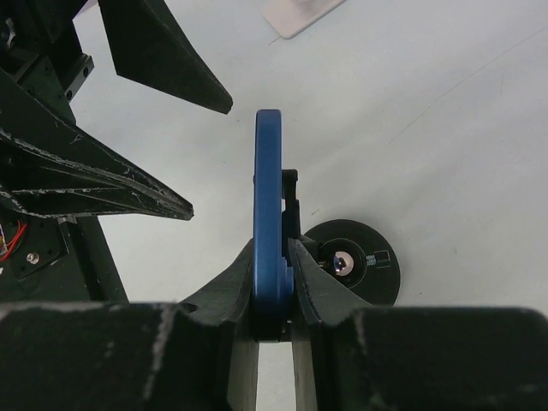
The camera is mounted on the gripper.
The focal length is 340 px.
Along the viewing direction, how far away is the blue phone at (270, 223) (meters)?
0.101 m
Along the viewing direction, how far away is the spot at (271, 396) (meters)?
0.327 m
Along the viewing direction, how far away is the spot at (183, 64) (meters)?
0.194 m
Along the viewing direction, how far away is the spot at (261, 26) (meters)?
0.451 m
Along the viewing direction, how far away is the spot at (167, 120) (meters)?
0.439 m
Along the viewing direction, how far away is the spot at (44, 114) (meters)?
0.126 m
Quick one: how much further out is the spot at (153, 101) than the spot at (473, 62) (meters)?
0.071 m
